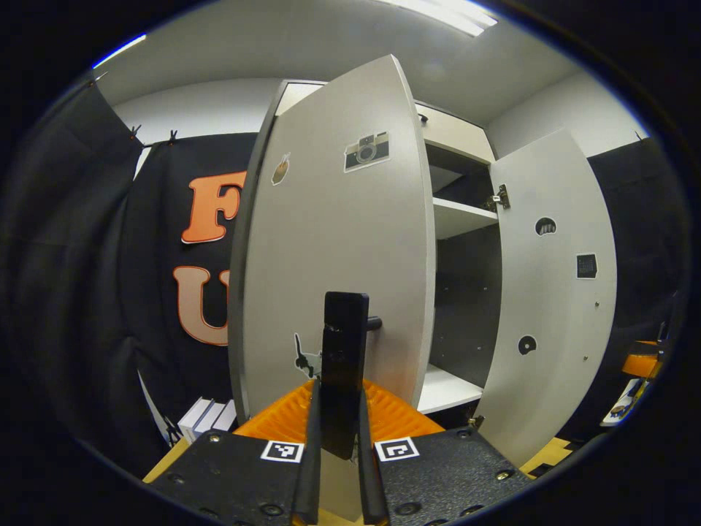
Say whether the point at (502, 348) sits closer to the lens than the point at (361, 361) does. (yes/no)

No.

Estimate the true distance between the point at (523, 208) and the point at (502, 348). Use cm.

31.0 cm.

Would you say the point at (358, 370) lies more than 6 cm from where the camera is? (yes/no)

Yes.

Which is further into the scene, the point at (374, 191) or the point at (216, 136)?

The point at (216, 136).

